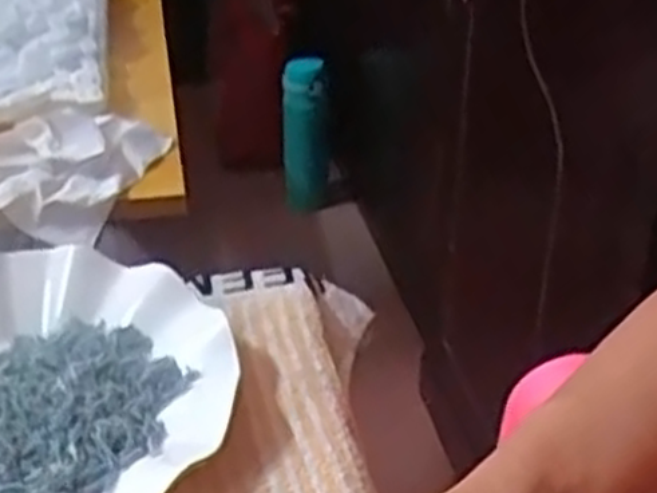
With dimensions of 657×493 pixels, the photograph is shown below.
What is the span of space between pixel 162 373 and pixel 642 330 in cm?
20.2

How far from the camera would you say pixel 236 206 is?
1730 millimetres

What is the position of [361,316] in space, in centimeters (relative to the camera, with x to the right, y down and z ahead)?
(1.8, 3.8, 55.1)

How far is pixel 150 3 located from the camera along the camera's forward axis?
0.858 metres

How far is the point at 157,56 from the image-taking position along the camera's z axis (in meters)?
0.792

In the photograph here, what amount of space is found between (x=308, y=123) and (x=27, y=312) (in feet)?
3.431

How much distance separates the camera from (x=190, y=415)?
0.424 meters

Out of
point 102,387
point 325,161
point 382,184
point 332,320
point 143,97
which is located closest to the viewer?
point 102,387

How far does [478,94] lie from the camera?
0.830 m

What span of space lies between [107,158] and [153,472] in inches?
10.79

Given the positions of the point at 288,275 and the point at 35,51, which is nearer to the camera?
the point at 288,275

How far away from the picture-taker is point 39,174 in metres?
0.611

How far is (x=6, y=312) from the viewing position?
492 millimetres

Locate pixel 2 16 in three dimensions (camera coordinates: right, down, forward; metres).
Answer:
(-0.237, -0.166, 0.749)

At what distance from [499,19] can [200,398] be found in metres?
0.442

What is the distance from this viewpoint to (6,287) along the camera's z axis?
498 mm

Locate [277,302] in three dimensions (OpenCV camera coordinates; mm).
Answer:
(-25, 28, 515)

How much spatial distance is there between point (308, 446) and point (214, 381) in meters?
0.049

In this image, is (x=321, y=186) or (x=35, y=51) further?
(x=321, y=186)

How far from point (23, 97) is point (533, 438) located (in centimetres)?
46.2

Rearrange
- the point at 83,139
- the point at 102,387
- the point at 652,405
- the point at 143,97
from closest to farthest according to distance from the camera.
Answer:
the point at 652,405 < the point at 102,387 < the point at 83,139 < the point at 143,97

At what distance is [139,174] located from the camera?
0.635 m
